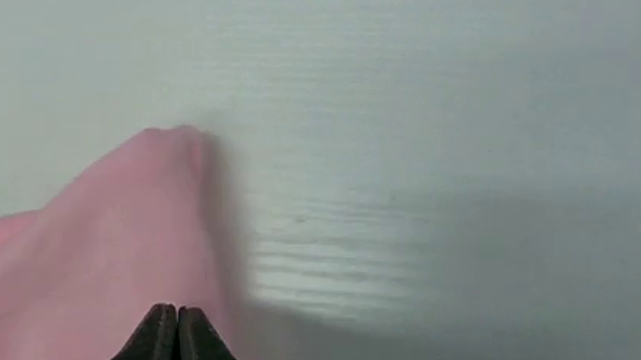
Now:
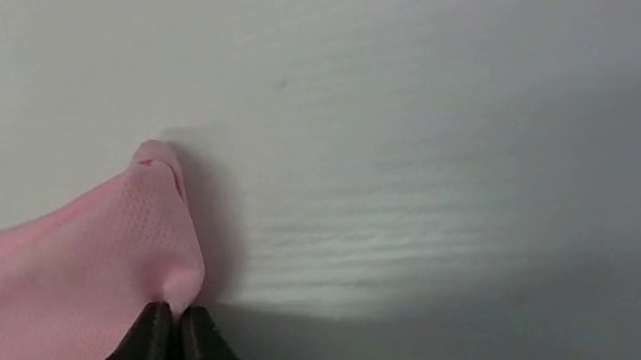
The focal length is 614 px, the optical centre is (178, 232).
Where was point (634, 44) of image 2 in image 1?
out of view
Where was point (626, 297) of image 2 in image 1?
out of view
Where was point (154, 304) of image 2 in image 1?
on the gripper
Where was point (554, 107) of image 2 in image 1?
out of view
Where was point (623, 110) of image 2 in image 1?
out of view
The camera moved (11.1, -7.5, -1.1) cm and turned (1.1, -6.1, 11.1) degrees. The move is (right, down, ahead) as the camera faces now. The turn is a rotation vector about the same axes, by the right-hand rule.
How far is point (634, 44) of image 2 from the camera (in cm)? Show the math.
Match in image 1: out of view, so can't triangulate
Depth: about 10.4 cm
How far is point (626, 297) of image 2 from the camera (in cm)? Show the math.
Match in image 1: out of view, so can't triangulate
Depth: about 10.4 cm
